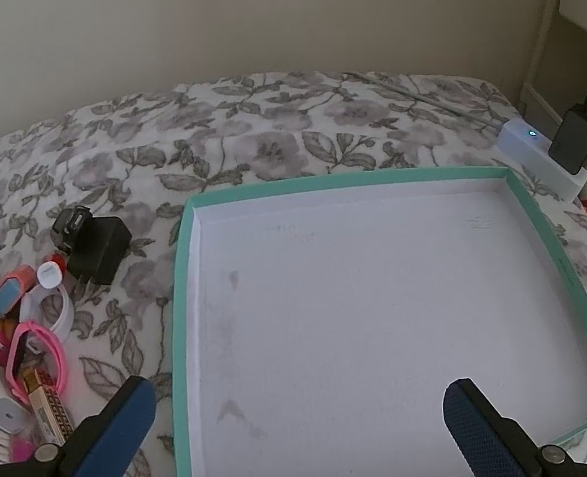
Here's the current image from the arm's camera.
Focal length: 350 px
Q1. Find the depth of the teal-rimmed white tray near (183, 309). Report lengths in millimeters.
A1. 214 millimetres.

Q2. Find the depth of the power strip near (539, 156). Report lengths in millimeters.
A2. 306 millimetres.

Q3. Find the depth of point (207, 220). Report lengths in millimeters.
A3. 284 millimetres.

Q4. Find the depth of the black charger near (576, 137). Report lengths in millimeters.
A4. 257 millimetres.

